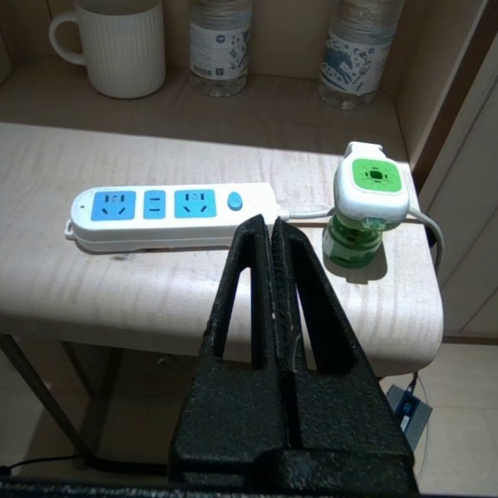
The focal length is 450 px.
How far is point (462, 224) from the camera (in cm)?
84.6
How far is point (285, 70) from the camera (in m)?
0.557
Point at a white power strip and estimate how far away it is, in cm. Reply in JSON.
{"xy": [171, 214], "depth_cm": 37.0}
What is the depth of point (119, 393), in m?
1.105
